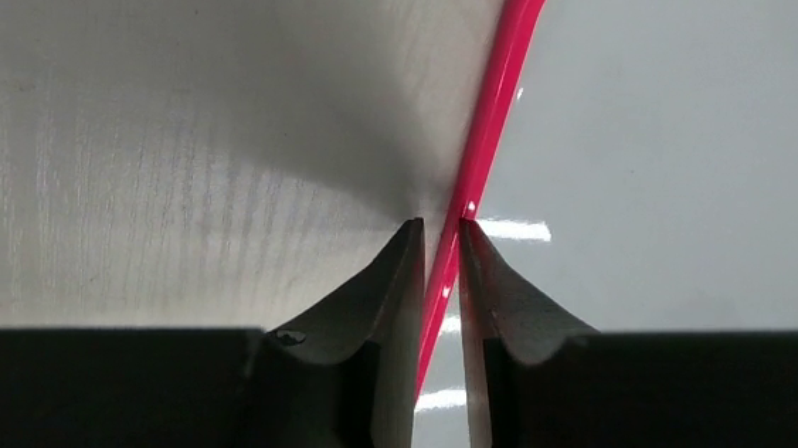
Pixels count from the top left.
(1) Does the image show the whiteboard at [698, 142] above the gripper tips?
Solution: yes
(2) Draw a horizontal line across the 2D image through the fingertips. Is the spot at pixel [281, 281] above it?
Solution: no
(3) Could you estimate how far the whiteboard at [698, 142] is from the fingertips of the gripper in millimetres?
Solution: 85
